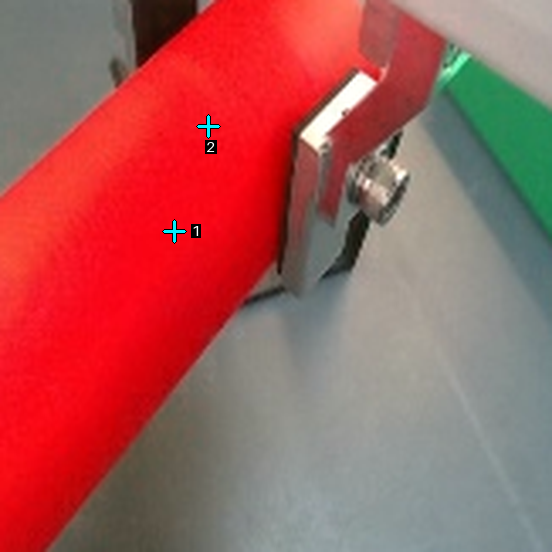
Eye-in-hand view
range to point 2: 0.13 m
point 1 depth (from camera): 0.12 m
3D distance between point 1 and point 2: 0.02 m
